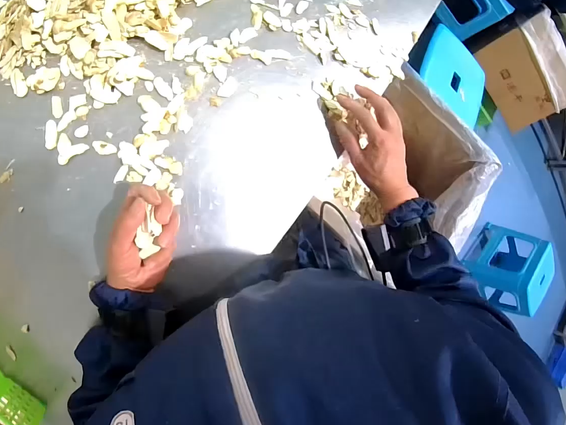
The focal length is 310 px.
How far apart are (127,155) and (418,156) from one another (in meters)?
0.753

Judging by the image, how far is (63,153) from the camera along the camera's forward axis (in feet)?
1.086

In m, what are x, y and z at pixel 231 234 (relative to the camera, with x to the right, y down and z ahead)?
(-0.069, 0.029, 0.410)

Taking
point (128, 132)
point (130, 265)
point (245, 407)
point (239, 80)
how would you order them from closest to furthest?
1. point (245, 407)
2. point (130, 265)
3. point (128, 132)
4. point (239, 80)

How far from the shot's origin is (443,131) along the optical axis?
672 millimetres

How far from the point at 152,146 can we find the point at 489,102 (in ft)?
5.792

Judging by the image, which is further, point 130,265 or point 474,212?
point 474,212

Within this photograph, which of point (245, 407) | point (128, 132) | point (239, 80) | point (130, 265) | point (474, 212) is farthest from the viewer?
point (474, 212)

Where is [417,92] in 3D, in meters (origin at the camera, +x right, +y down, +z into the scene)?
(0.317, -0.274, 0.637)

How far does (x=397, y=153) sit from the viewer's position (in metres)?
0.417

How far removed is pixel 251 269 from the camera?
1.313 ft

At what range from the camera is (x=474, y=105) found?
794mm

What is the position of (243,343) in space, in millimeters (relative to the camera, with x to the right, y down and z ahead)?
(-27, 96, 213)

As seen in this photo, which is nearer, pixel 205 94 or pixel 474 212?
pixel 205 94

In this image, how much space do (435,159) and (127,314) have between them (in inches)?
31.39

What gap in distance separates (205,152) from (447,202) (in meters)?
0.531

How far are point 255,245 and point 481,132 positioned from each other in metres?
1.723

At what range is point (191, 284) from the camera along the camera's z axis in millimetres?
390

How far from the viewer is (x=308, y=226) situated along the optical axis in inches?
21.42

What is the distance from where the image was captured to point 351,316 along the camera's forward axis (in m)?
0.218

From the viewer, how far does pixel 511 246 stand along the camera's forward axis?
1.474 meters

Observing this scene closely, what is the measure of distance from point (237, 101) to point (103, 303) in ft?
1.025

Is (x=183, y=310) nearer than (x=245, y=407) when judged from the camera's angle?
No
